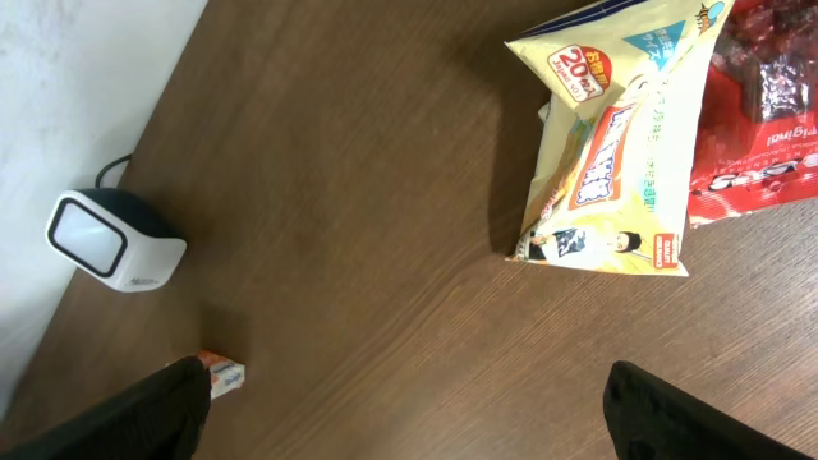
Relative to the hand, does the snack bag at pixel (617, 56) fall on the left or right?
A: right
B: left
A: right
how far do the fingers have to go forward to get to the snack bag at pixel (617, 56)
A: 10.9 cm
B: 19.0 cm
B: 19.0 cm
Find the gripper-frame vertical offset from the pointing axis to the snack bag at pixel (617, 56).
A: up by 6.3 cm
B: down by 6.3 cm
A: up by 6.3 cm
